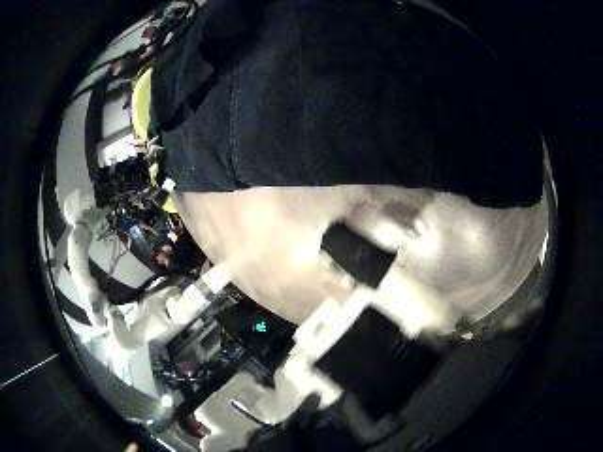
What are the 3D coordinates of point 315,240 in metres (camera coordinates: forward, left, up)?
(0.121, -0.016, -0.015)

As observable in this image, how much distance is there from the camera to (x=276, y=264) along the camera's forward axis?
0.602 ft

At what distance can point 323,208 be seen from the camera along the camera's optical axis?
10.2 cm

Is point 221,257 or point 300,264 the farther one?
point 221,257

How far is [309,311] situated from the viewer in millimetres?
203

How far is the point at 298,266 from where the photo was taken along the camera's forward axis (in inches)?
6.12

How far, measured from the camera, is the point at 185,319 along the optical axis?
0.373 metres

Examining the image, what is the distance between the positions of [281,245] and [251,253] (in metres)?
0.081

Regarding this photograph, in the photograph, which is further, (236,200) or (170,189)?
(170,189)

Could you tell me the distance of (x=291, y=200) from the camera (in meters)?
0.116

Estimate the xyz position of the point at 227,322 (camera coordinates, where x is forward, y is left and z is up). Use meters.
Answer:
(0.460, 0.281, -0.406)

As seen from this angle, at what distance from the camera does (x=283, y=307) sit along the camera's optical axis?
26.1 centimetres

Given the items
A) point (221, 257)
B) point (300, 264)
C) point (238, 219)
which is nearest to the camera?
point (300, 264)

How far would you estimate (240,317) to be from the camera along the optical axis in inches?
20.01

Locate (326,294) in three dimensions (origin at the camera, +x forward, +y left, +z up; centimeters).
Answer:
(15.3, -3.5, -8.4)

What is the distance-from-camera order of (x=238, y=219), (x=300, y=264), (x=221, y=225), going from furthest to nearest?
(x=221, y=225), (x=238, y=219), (x=300, y=264)

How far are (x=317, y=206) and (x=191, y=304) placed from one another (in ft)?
1.989

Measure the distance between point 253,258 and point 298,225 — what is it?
12.9 cm

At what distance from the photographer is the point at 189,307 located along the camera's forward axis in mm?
398

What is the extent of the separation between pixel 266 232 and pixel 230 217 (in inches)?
2.90

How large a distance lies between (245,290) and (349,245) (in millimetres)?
383

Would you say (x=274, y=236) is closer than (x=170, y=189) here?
Yes

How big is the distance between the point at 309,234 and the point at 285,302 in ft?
0.598
